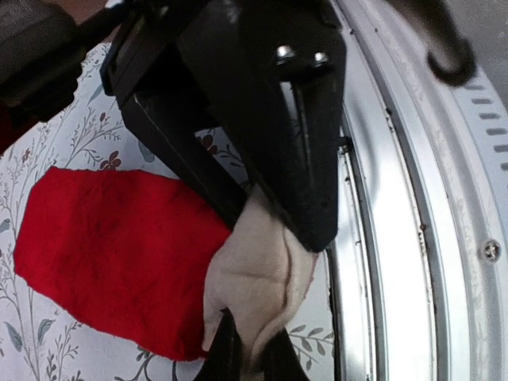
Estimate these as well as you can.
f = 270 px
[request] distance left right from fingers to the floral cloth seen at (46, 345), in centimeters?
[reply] left by 12.9cm
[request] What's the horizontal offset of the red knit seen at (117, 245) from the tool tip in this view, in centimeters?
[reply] left by 6.8cm
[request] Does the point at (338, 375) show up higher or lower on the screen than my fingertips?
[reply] lower
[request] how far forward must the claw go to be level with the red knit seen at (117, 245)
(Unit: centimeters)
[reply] 3.6cm
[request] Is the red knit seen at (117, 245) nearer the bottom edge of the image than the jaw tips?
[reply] no
